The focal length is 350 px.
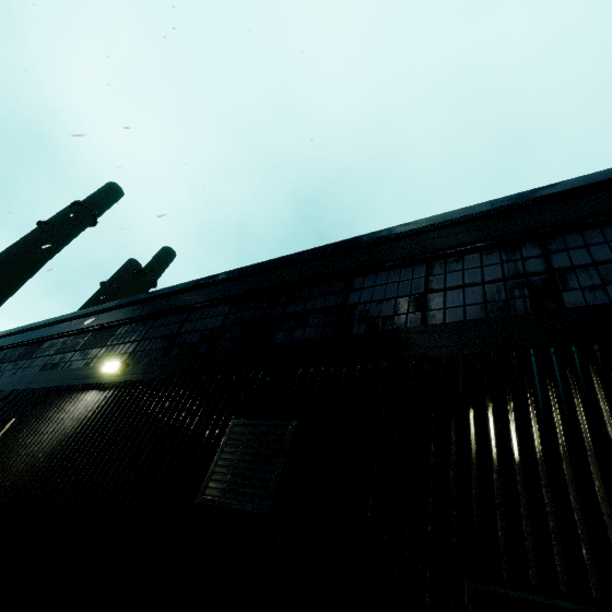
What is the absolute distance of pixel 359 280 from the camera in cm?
577

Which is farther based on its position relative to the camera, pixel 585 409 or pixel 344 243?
pixel 344 243

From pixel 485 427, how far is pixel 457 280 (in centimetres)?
227

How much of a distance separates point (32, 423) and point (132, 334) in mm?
2563

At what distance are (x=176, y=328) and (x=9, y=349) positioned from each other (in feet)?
29.7

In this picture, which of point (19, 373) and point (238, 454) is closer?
point (238, 454)

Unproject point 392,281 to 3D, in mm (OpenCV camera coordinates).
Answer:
(1345, -375, 5344)

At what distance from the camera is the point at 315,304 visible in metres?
5.85

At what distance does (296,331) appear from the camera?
5.55m

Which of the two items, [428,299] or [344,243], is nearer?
[428,299]

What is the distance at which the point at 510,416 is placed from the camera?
3.00 meters

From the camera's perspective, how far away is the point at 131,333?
334 inches

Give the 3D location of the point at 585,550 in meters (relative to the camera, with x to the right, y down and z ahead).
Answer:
(1.83, 1.60, 2.19)

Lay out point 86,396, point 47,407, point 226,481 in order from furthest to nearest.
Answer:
1. point 47,407
2. point 86,396
3. point 226,481

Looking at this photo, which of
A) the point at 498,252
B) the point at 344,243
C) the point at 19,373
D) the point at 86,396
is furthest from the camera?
the point at 19,373

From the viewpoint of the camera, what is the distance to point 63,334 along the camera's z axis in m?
10.5

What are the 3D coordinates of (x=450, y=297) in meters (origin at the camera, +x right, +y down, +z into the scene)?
(1.91, -0.11, 4.55)

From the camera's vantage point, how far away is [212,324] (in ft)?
22.9

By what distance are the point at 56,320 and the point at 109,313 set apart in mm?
2890

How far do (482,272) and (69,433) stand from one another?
23.8 ft

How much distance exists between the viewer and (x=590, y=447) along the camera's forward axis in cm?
257

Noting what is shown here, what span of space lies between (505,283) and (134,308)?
8442mm

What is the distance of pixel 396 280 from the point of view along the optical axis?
5328 mm
